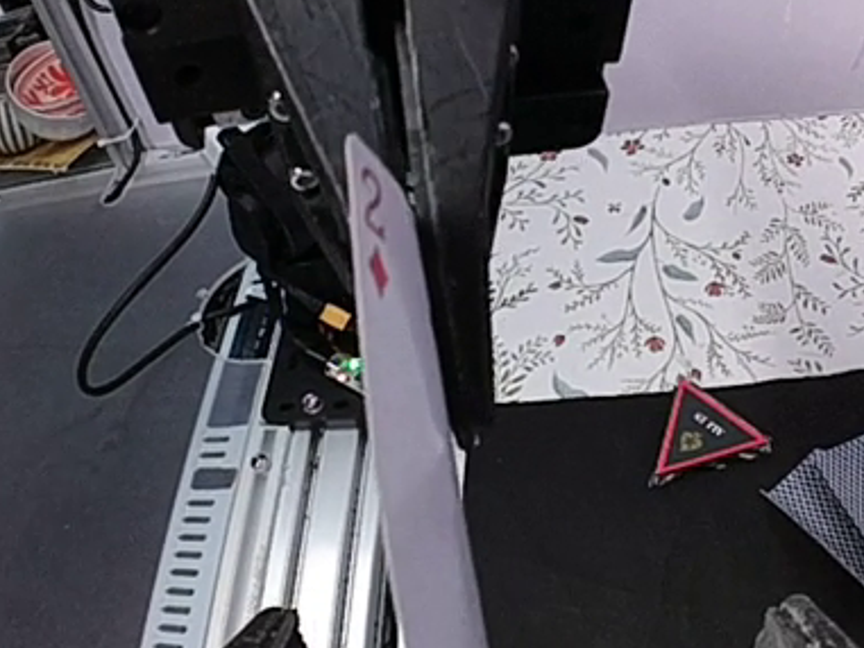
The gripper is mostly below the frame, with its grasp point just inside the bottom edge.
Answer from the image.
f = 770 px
Please estimate how far the red triangle marker at (708, 433) lies ahead of the gripper tips along its pointing axis. In cm, please.
Answer:
approx. 24.5 cm
Relative to where the hand is now, is the red triangle marker at (708, 433) left or right?
Answer:
right
